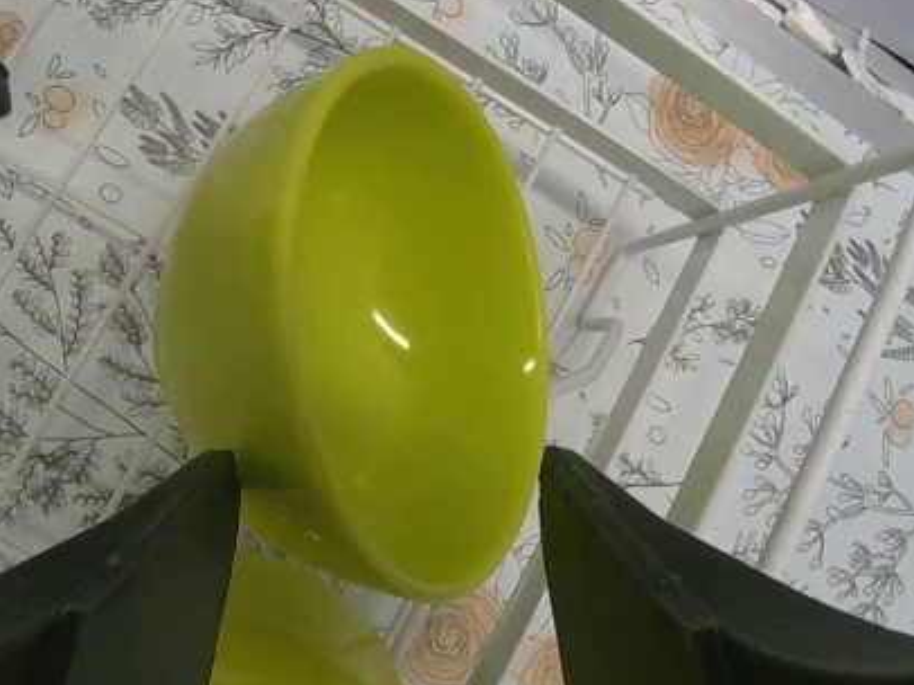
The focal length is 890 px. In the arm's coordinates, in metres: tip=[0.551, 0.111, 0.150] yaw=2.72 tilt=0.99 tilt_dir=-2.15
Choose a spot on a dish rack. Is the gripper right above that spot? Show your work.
Dish rack: pixel (41, 165)
Spot straight below the gripper: (347, 464)
Offset right in the picture: about -0.077 m
Offset up in the picture: about 0.087 m
Picture right, in the arm's axes = (cos(yaw), sin(yaw)) = (cos(2.72), sin(2.72)) = (-0.912, 0.409)
Picture up, in the arm's axes = (-sin(yaw), cos(yaw)) = (-0.409, -0.912)
Move = offset right * picture right + offset up * picture up = -0.077 * (-0.912, 0.409) + 0.087 * (-0.409, -0.912) = (0.035, -0.111) m
Target = tip + move = (0.551, 0.111) + (0.035, -0.111) = (0.586, 0.000) m
Distance to move = sqrt(0.035^2 + (-0.111)^2) = 0.116 m
Lined up (within 0.02 m)? 0.116 >= 0.02, so no
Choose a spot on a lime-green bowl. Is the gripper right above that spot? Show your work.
Lime-green bowl: pixel (352, 343)
Spot straight below the gripper: (347, 464)
Offset right in the picture: about 0.002 m
Offset up in the picture: about 0.026 m
Picture right, in the arm's axes = (cos(yaw), sin(yaw)) = (cos(2.72), sin(2.72)) = (-0.912, 0.409)
Picture up, in the arm's axes = (-sin(yaw), cos(yaw)) = (-0.409, -0.912)
Move = offset right * picture right + offset up * picture up = 0.002 * (-0.912, 0.409) + 0.026 * (-0.409, -0.912) = (-0.012, -0.023) m
Target = tip + move = (0.551, 0.111) + (-0.012, -0.023) = (0.539, 0.088) m
Distance to move = sqrt((-0.012)^2 + (-0.023)^2) = 0.026 m
Lined up (within 0.02 m)? 0.026 >= 0.02, so no
